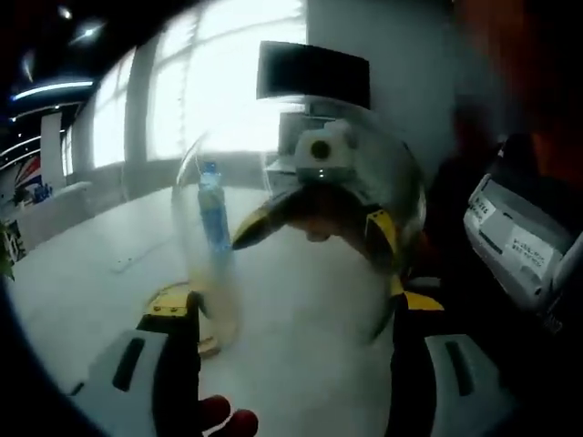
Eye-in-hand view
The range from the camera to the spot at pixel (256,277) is 35.8 cm.
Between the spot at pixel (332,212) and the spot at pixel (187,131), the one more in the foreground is the spot at pixel (332,212).
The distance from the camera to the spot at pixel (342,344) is 21.3 cm.
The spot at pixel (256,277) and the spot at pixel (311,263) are 12.5 cm apart.
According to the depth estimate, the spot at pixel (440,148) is 102.3 cm from the camera.
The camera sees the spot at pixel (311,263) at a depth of 40.8 cm.
